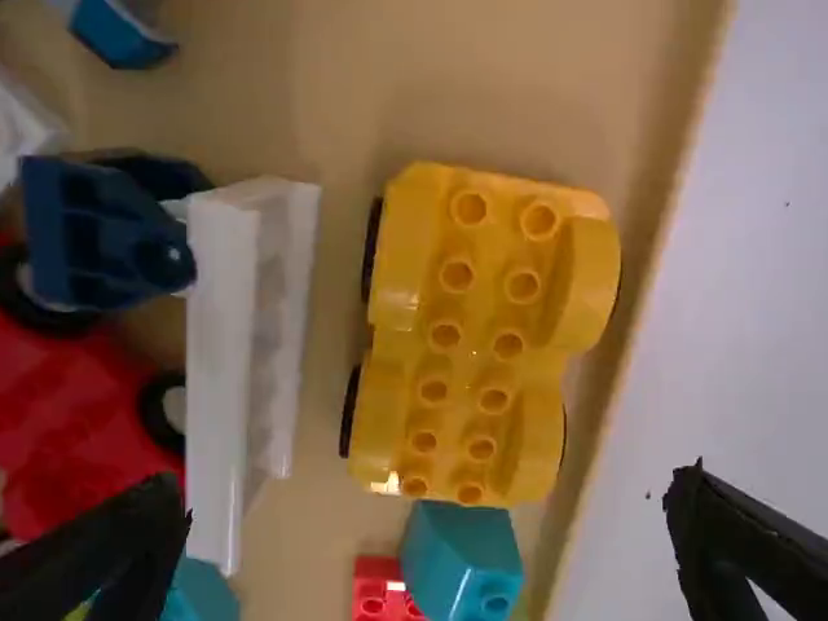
Question: Would light from a torch held at the white block seen at (251,229) have to travel left or right across the picture to reach the blue block seen at (461,556)?
Answer: right

Question: From the camera's view, the blue block seen at (461,556) is on which side of the white block seen at (251,229): right or left?
Answer: right

Question: If the picture were mirrored top-to-bottom, would the orange-yellow block seen at (498,265) then sit nearer the top edge than the blue block seen at (461,556)?
Answer: no

